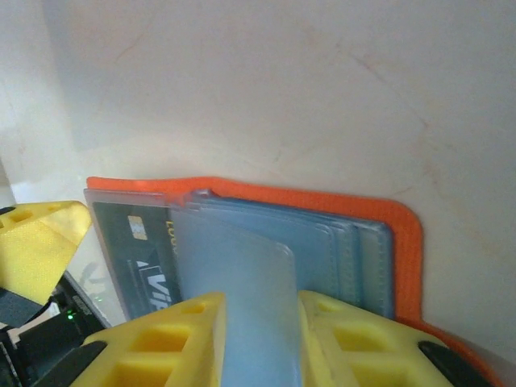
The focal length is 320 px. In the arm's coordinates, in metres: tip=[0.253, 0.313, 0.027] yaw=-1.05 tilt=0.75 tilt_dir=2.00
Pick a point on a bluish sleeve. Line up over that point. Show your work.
Bluish sleeve: at (242, 266)
Going straight down, the gripper lands at: (283, 289)
Offset right in the picture ≈ -0.018 m
Offset up in the picture ≈ 0.001 m
Picture right, in the arm's axes = (cos(yaw), sin(yaw)) = (cos(-1.05), sin(-1.05)) = (0.498, -0.867)
Picture up, in the arm's axes = (-sin(yaw), cos(yaw)) = (0.867, 0.498)
Move = offset right × picture right + offset up × picture up = -0.018 × (0.498, -0.867) + 0.001 × (0.867, 0.498) = (-0.008, 0.016) m
New position = tip + move = (0.253, 0.313) + (-0.008, 0.016) = (0.245, 0.329) m
Length of the move = √((-0.008)² + 0.016²) = 0.018 m
Lined up to begin with (within 0.02 m)? 0.018 < 0.02, so yes
